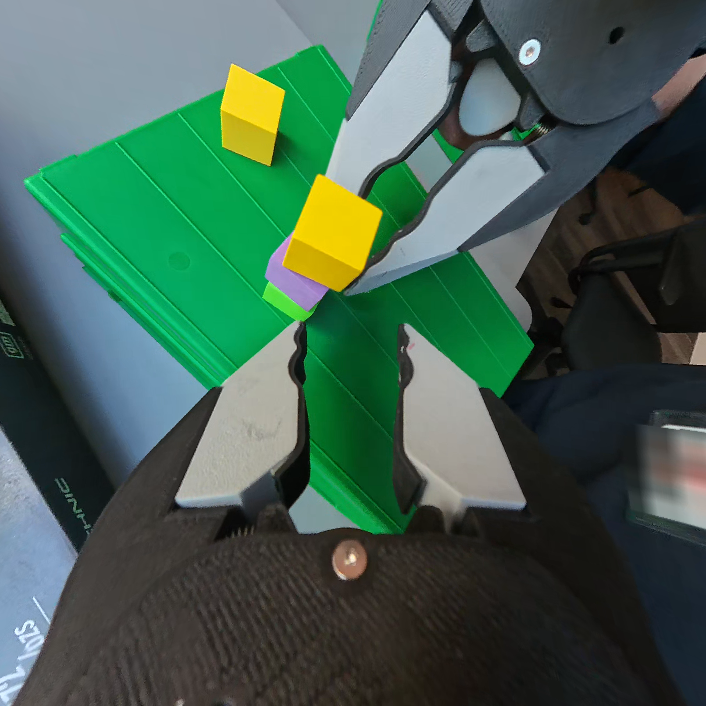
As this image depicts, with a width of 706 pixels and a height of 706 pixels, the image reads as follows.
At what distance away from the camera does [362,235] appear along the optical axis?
10.0 centimetres

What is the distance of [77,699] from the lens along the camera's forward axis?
0.120 feet

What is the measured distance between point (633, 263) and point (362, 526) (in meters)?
1.190

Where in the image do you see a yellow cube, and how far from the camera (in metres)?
(332, 233), 0.096 metres

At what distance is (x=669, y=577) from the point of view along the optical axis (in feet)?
0.569

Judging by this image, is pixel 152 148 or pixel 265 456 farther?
pixel 152 148

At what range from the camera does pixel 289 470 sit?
69 millimetres

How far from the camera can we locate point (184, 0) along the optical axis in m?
0.256

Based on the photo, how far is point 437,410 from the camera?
0.276 ft

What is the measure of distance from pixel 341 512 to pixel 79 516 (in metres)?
0.168

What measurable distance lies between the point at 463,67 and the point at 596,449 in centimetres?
27.9

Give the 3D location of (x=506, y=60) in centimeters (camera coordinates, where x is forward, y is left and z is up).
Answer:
(10.1, -5.2, 10.0)

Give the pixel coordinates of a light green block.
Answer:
(284,301)

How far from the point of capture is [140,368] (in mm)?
220

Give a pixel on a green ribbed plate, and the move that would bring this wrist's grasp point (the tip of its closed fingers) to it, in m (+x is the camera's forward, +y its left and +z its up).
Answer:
(171, 229), offset (-0.007, 0.089, 0.046)

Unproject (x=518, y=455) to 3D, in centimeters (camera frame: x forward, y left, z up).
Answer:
(7.2, -4.0, -2.5)

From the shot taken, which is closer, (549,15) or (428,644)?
(428,644)

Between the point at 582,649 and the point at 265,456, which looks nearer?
the point at 582,649

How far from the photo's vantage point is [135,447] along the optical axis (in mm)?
214

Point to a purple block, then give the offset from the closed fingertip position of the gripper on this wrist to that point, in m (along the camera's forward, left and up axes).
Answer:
(292,281), offset (-0.032, 0.024, 0.014)

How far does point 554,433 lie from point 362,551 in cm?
29.6
